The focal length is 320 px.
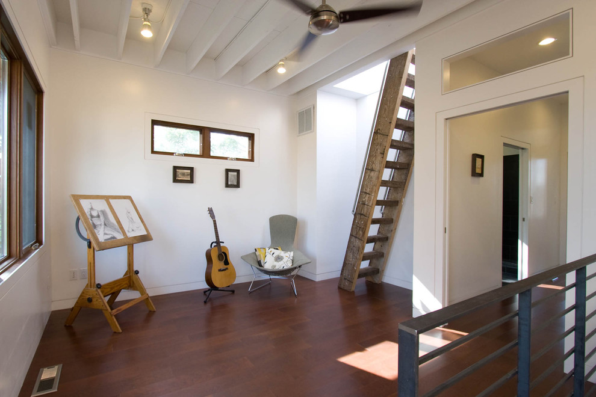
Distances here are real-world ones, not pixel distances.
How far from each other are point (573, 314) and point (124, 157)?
4.64 m

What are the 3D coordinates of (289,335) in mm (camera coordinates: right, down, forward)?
(-81, 1270, 2922)

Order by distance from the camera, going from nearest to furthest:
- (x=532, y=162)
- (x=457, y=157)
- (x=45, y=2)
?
(x=45, y=2)
(x=457, y=157)
(x=532, y=162)

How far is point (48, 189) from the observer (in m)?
3.36

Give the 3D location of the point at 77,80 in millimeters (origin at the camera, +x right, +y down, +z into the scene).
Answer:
(-2531, -1361, 3641)

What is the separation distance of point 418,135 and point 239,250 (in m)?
2.92

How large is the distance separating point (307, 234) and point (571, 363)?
3352 millimetres

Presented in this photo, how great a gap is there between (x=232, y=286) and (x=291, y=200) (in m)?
1.63

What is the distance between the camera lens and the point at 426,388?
6.91 ft

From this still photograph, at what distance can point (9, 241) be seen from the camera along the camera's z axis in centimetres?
223

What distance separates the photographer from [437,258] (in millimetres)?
3086

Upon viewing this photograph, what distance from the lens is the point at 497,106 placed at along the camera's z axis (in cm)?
265

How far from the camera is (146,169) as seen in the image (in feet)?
13.2

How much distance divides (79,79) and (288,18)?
8.20ft

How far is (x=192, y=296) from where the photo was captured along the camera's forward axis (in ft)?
13.3

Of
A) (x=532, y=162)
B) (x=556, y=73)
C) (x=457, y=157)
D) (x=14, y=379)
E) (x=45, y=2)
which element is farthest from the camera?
(x=532, y=162)

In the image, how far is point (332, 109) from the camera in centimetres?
507

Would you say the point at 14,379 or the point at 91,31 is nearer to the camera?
the point at 14,379

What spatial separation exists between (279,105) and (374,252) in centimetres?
275

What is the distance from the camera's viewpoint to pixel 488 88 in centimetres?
269

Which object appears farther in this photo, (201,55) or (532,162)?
(532,162)

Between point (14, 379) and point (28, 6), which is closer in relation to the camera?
point (14, 379)

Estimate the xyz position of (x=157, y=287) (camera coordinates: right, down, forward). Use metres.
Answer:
(-1.81, 1.14, 4.08)
